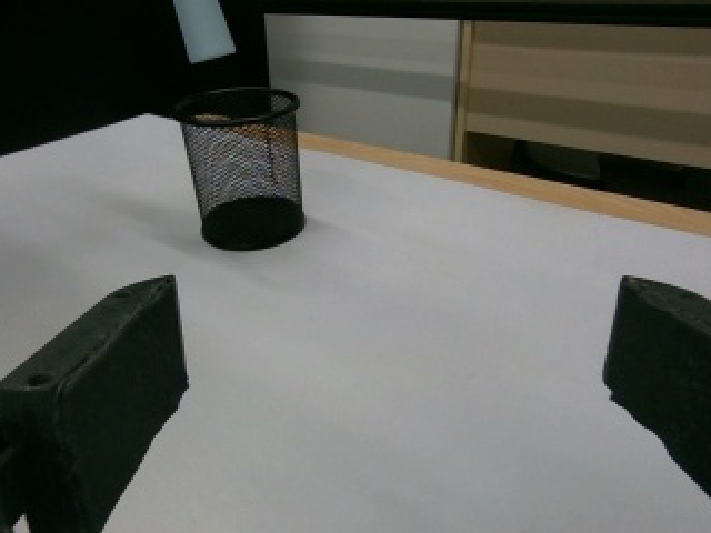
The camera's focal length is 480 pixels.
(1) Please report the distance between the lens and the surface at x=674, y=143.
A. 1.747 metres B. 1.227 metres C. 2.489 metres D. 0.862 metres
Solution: B. 1.227 metres
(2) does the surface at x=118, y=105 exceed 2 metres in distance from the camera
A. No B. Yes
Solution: A. No
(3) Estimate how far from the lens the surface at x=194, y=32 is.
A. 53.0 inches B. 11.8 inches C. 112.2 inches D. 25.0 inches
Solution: B. 11.8 inches
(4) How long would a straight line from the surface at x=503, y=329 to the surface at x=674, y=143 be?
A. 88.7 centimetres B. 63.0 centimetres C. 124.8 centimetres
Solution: C. 124.8 centimetres
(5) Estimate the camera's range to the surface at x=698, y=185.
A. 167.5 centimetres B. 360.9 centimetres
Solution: A. 167.5 centimetres
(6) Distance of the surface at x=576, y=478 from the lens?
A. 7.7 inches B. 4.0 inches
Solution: A. 7.7 inches
